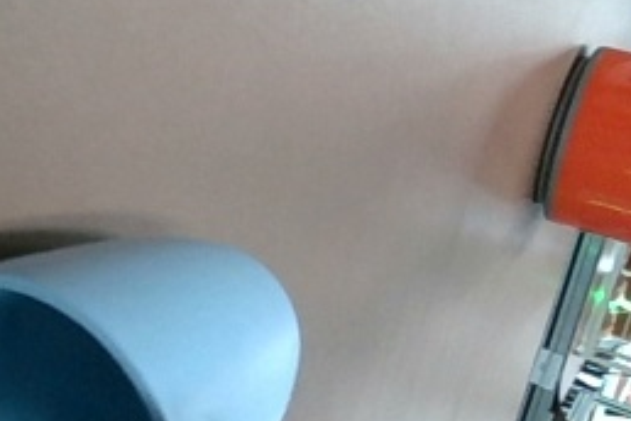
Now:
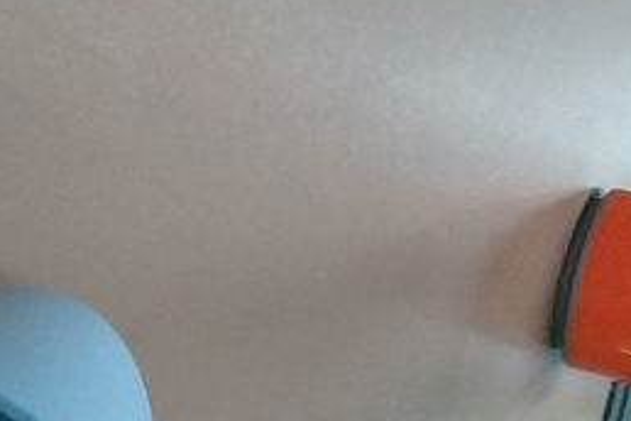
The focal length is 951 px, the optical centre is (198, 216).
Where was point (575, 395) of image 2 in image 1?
[548, 248]
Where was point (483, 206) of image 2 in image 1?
[495, 62]
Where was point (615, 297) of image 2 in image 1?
[599, 154]
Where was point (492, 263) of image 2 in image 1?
[497, 119]
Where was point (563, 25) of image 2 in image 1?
out of view
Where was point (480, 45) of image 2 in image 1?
out of view
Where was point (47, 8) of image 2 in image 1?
out of view
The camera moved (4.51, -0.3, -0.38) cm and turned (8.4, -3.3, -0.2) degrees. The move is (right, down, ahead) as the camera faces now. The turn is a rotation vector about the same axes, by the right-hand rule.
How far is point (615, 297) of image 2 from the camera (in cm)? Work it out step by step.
Same point in image 1: (599, 154)
Lens distortion: small
Corrected for the turn = (599, 154) rotated by (-8.4, 3.3, 0.2) degrees = (666, 295)
Disparity in x = 666 − 615 = 51 px
Pixels from centre = 666 − 198 = 468 px
Depth = (focal length × move right − pixels from centre × move ahead) ÷ disparity = (951 × 4.51 − 468 × (-0.38)) ÷ 51 = (4289.01 − (-177.84)) ÷ 51 = 4466.85 ÷ 51 = 87.6 cm
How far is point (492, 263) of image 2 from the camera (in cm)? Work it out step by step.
Same point in image 1: (497, 119)
Lens distortion: small
Corrected for the turn = (497, 119) rotated by (-8.4, 3.3, 0.2) degrees = (557, 259)
Disparity in x = 557 − 492 = 65 px
Pixels from centre = 557 − 198 = 359 px
Depth = (focal length × move right − pixels from centre × move ahead) ÷ disparity = (951 × 4.51 − 359 × (-0.38)) ÷ 65 = (4289.01 − (-136.42)) ÷ 65 = 4425.43 ÷ 65 = 68.1 cm
